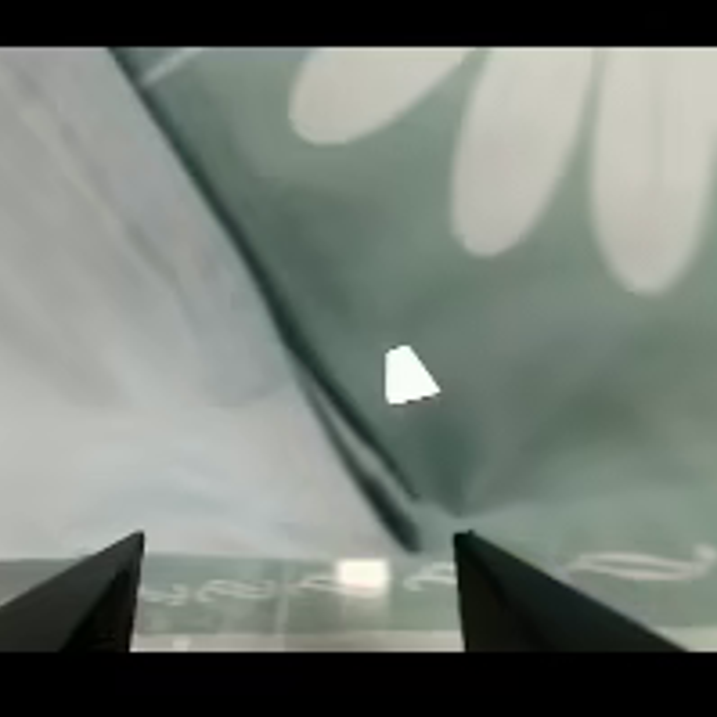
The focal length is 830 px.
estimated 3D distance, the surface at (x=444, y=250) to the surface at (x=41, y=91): 76 millimeters
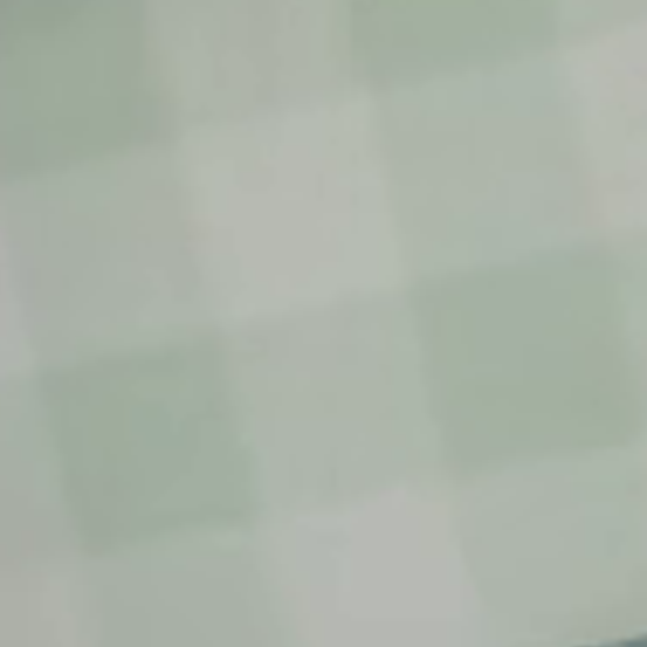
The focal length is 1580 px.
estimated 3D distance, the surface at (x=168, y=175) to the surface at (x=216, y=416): 51 millimeters
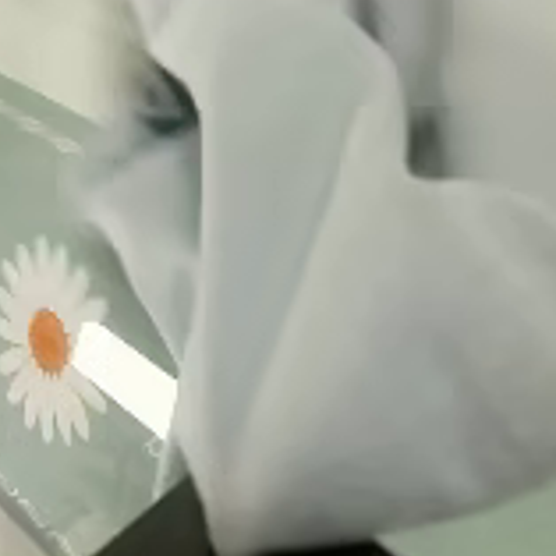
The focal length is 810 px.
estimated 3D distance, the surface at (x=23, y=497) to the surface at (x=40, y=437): 53 millimeters
